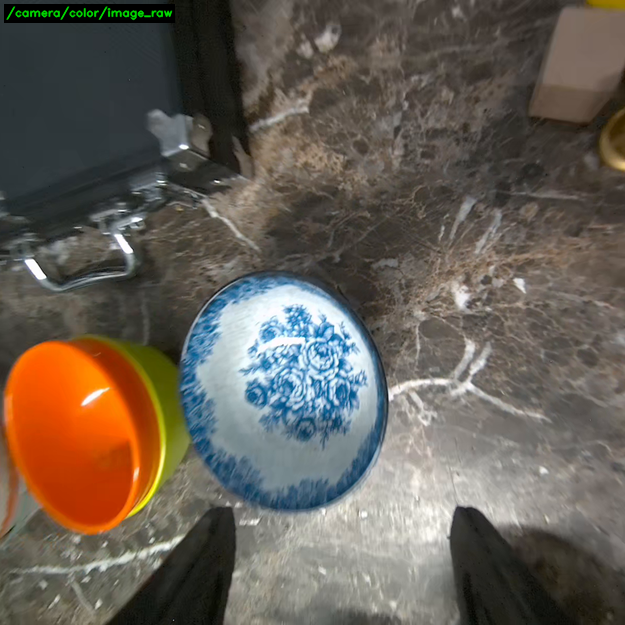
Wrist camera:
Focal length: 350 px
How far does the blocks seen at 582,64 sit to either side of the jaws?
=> 103 millimetres right
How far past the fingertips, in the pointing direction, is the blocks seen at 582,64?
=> 118 millimetres
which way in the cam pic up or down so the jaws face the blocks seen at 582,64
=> up
